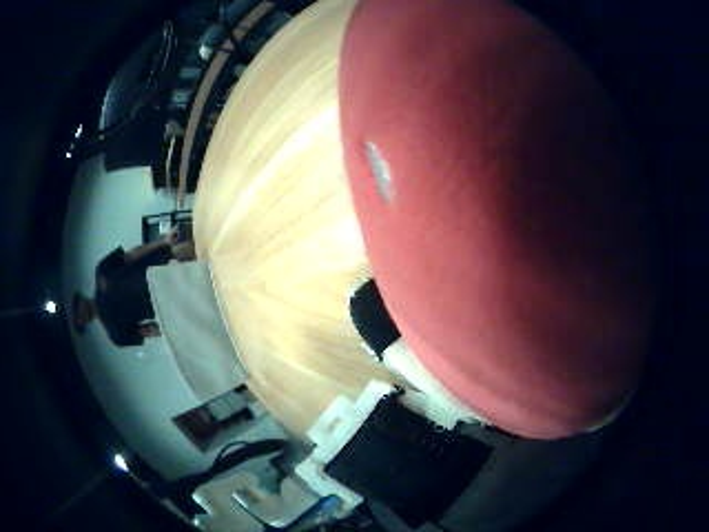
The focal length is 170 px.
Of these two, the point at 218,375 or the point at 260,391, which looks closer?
the point at 218,375

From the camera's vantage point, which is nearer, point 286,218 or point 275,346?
point 286,218

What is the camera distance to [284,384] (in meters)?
0.170

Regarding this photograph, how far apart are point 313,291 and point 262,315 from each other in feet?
0.322

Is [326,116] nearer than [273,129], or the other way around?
[326,116]

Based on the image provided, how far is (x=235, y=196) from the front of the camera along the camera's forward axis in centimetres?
14.2

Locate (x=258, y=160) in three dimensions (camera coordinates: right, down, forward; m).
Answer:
(-0.074, -0.079, 0.105)

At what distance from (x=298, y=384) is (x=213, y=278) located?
32.6cm

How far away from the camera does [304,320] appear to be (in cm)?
10.2

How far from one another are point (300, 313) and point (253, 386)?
522mm

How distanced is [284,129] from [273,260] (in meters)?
0.088

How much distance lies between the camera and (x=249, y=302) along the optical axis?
0.547 feet

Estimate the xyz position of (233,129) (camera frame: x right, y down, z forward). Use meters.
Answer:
(-0.146, -0.163, 0.138)

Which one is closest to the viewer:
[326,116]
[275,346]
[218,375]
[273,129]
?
[326,116]

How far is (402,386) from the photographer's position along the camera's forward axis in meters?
0.067

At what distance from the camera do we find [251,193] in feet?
0.386

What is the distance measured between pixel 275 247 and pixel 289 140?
68 mm

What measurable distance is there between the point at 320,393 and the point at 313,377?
19 mm

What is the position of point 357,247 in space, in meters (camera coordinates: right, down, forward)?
(0.002, -0.006, 0.067)

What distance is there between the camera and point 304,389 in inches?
5.30

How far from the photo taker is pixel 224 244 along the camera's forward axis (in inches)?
7.64

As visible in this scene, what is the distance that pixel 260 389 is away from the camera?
1.015 feet

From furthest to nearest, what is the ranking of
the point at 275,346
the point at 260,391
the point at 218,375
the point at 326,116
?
the point at 260,391, the point at 218,375, the point at 275,346, the point at 326,116
